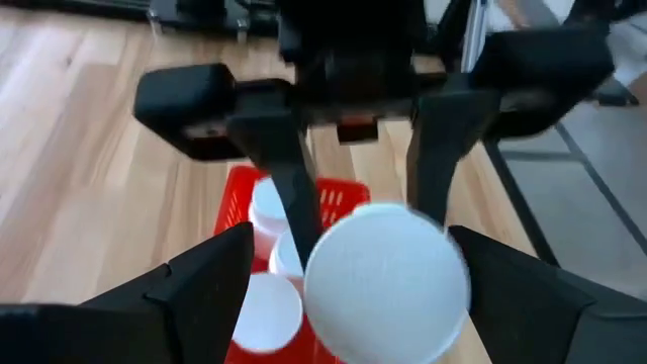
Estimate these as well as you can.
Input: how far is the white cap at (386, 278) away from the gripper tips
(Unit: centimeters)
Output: 2.4
